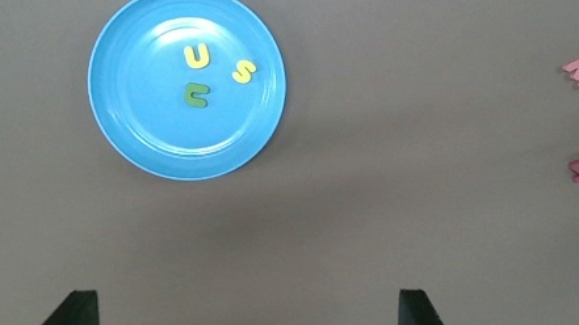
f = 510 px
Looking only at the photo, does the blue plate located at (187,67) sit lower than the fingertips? No.
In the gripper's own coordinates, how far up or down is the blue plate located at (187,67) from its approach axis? Up: 7.3 centimeters.
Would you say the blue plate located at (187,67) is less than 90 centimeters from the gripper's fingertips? Yes.
